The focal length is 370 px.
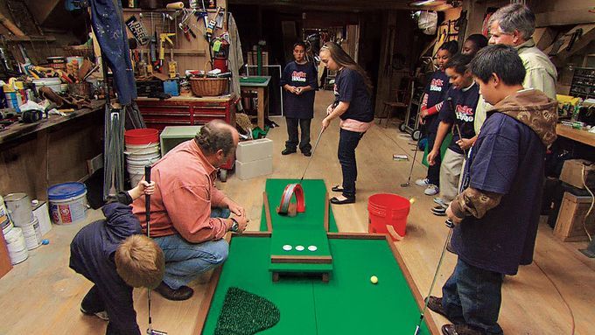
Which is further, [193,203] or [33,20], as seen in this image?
[33,20]

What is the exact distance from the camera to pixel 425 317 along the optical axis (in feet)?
6.77

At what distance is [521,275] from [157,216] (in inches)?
99.1

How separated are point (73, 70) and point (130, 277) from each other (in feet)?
10.2

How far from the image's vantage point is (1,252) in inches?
96.2

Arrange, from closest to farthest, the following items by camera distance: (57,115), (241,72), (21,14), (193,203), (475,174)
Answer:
(475,174) < (193,203) < (57,115) < (21,14) < (241,72)

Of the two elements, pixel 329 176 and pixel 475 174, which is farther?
pixel 329 176

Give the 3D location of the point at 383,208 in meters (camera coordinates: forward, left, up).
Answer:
(2.90, -0.67, -0.32)

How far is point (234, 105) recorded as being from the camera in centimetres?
468

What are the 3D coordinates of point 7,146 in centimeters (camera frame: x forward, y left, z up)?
(290, 226, 16)

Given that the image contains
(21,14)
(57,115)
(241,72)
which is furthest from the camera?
(241,72)

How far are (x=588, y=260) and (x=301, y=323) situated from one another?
2372mm

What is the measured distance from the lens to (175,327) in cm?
206

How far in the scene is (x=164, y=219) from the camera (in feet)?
7.04

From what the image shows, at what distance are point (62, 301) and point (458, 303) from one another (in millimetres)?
2324

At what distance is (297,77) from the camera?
4.93m

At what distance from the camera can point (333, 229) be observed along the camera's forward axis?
3184 millimetres

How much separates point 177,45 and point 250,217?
263 centimetres

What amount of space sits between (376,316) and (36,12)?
173 inches

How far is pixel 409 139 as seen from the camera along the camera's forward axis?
630cm

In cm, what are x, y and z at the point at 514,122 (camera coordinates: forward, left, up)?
(157, -92, 19)

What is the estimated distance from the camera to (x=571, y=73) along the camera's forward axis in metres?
3.72

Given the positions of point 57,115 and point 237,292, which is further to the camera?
point 57,115
